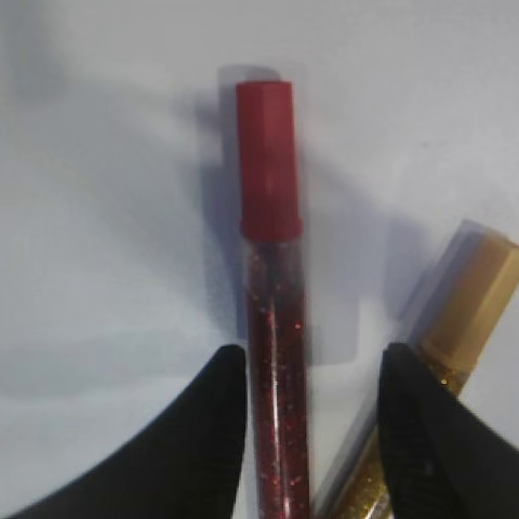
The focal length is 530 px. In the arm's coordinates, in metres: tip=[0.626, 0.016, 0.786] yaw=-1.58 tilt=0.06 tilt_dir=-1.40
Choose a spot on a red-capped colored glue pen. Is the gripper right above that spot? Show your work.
Red-capped colored glue pen: pixel (271, 222)
Going straight down, the gripper lands at: (312, 370)
Offset right in the image ≈ -0.009 m
Offset up in the image ≈ 0.040 m
Image right, in the arm's axes = (cos(yaw), sin(yaw)) = (cos(-1.58), sin(-1.58)) = (-0.009, -1.000)
Image up, in the arm's axes = (-sin(yaw), cos(yaw)) = (1.000, -0.009)
Move = offset right × image right + offset up × image up = -0.009 × (-0.009, -1.000) + 0.040 × (1.000, -0.009) = (0.040, 0.009) m
New position = tip + move = (0.626, 0.016) + (0.040, 0.009) = (0.666, 0.025) m
Distance to move = √(0.040² + 0.009²) = 0.041 m
Lined up (within 0.02 m)? 0.041 ≥ 0.02, so no
